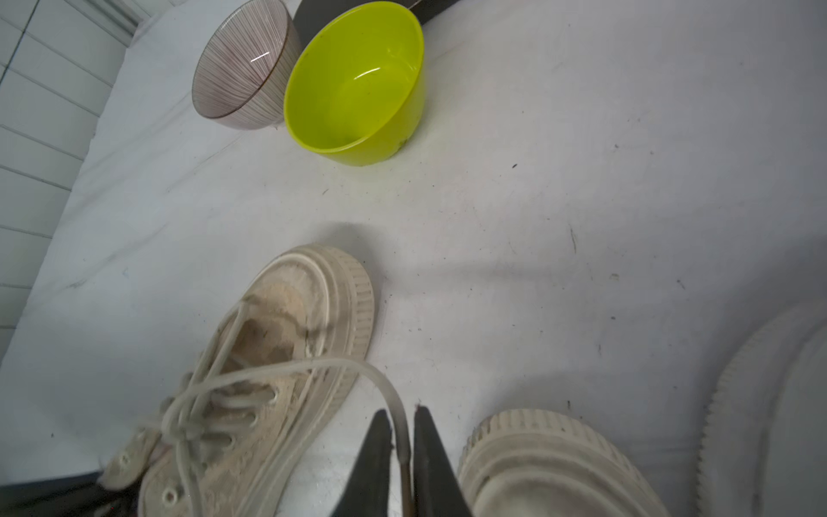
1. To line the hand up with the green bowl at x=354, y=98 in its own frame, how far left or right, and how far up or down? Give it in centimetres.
left by 4.4 centimeters, then up by 9.2 centimeters
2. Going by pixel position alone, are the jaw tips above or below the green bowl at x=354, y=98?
below
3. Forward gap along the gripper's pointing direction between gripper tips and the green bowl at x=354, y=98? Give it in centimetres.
22.3 centimeters
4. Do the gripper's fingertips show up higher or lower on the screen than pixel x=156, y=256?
lower
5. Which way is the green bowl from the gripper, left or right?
left
